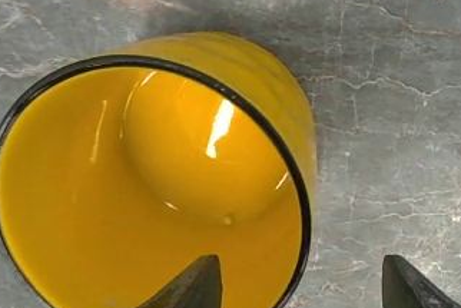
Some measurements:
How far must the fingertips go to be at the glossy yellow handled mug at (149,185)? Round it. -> 10 cm.
